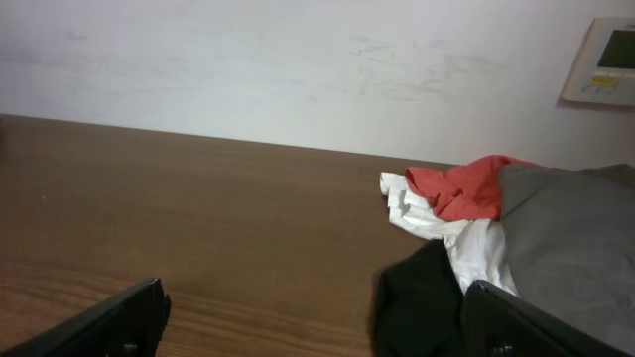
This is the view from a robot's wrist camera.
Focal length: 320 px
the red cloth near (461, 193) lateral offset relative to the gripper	Right: 0.203 m
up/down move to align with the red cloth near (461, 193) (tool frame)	Down: 0.136 m
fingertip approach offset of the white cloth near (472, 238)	0.240 m
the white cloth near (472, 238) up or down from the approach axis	Down
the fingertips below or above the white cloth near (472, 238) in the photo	Below
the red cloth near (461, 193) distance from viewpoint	0.448 m
